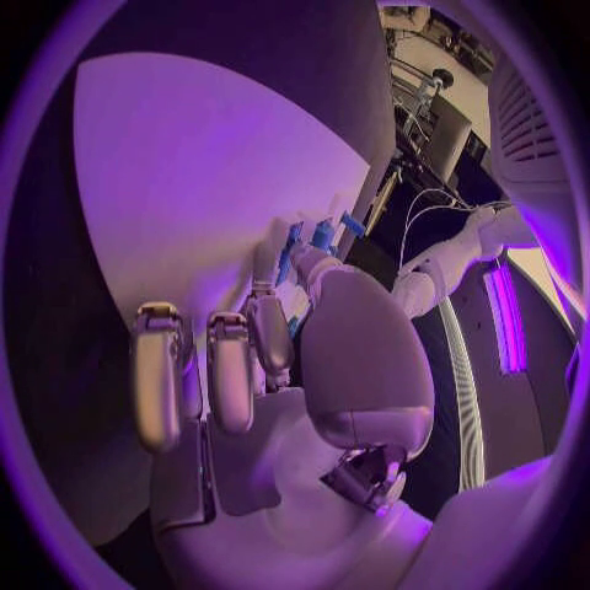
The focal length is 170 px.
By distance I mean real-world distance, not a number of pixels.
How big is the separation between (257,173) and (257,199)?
0.014m

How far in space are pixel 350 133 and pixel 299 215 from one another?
0.103 meters

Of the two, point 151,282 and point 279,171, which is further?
point 279,171

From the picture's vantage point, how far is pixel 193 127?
0.143 ft

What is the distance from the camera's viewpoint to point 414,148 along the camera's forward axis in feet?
1.551

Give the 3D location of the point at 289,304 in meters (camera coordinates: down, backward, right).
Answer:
(0.013, -0.271, -0.002)

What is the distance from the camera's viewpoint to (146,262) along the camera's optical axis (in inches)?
2.14

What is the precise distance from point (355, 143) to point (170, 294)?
23.0 centimetres

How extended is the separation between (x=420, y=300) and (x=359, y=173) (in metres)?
0.263

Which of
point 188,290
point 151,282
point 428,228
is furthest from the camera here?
point 428,228

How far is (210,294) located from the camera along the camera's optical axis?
10.2cm

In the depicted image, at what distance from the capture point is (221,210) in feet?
0.253

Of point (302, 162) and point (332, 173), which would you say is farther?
point (332, 173)

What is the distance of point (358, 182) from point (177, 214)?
0.291m

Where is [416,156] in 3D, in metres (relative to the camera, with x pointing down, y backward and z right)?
(-0.473, -0.492, 0.539)

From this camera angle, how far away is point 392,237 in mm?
2487

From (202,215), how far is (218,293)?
49 millimetres

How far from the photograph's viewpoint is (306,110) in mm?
82

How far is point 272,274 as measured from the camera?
0.513 feet

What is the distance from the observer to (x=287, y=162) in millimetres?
96

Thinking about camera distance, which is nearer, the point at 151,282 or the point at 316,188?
the point at 151,282

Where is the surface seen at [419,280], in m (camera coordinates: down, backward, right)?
(-0.024, -0.310, 0.296)

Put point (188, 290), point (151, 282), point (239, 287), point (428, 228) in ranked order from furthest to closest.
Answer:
point (428, 228)
point (239, 287)
point (188, 290)
point (151, 282)
